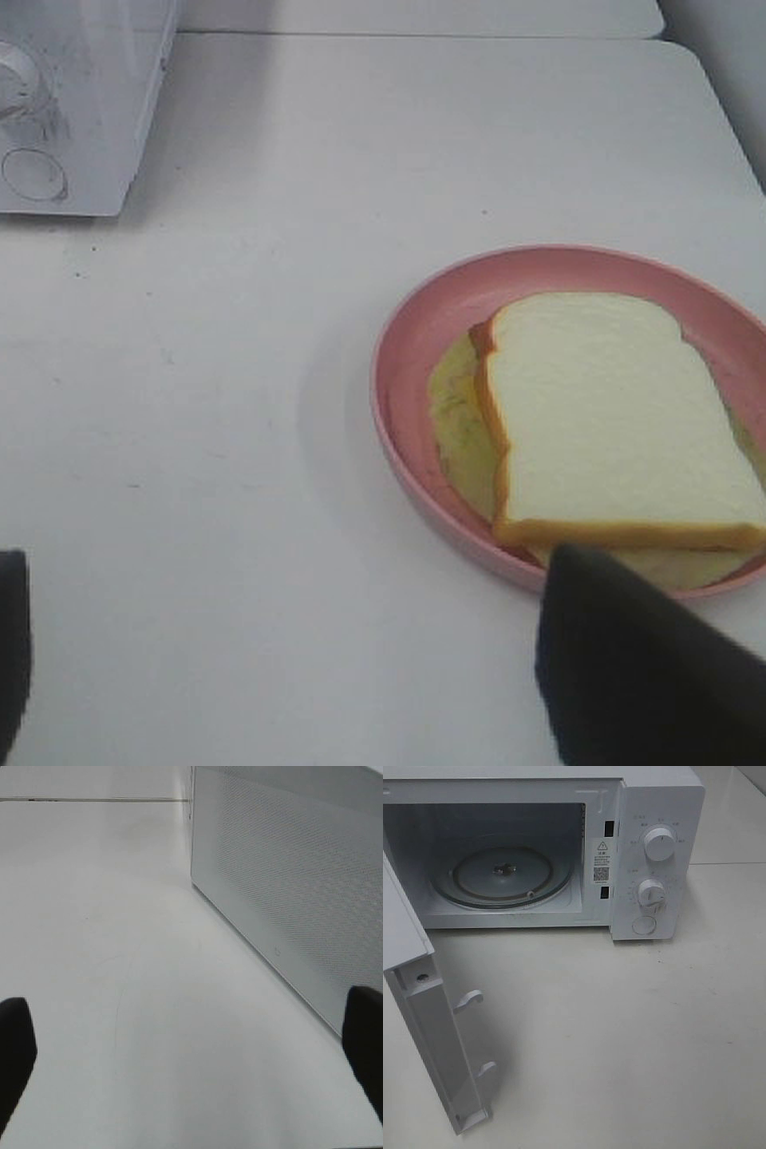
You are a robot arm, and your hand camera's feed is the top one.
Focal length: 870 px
How far back from the lens is the round pink plate at [406, 375]?
(a) 0.443 m (b) 0.071 m (c) 0.130 m (d) 0.240 m
Answer: a
How far would my fingertips travel in a straight line to get to the sandwich at [608, 416]?
(a) 0.079 m (b) 0.558 m (c) 0.291 m (d) 0.152 m
Answer: c
How far should the hand move laterally to line up with the round pink plate at [406, 375]?
(a) left 0.069 m (b) right 0.069 m
Answer: b
